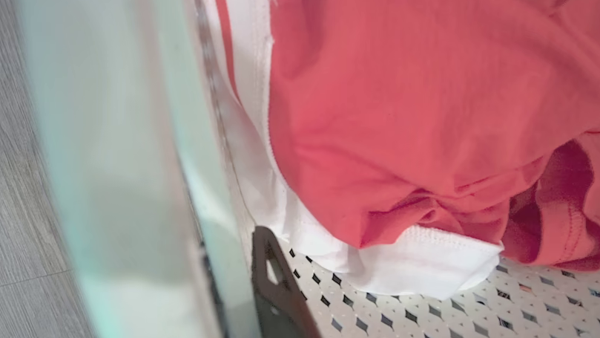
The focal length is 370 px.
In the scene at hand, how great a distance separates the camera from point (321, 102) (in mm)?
121

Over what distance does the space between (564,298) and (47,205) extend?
0.43m

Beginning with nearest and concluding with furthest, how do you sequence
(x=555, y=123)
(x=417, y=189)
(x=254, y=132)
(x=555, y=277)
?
(x=254, y=132)
(x=555, y=123)
(x=417, y=189)
(x=555, y=277)

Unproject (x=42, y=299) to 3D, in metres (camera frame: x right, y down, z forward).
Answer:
(-0.302, 0.153, 0.379)

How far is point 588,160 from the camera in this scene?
179mm

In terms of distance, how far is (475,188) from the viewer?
165 mm

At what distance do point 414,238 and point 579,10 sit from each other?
0.339 feet

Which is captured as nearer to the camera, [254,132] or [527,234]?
[254,132]

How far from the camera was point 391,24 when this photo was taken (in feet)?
0.41

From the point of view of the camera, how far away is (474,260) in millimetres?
178

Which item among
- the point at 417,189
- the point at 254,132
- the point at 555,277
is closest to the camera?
the point at 254,132

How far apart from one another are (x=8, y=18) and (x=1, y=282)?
0.29 meters

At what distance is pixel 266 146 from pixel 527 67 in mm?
95

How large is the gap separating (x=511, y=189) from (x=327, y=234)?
0.09 m

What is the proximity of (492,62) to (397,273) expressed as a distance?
98 mm

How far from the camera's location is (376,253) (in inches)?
6.87

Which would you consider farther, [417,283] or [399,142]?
[417,283]

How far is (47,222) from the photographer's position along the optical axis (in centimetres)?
36.0

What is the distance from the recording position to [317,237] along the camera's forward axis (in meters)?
0.16

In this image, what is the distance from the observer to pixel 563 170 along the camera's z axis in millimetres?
187

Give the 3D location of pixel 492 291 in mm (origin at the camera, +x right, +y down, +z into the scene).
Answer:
(92, 59, 183)

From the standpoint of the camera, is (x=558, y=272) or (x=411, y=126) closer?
(x=411, y=126)

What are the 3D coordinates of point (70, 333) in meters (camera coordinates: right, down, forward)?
(-0.280, 0.202, 0.399)
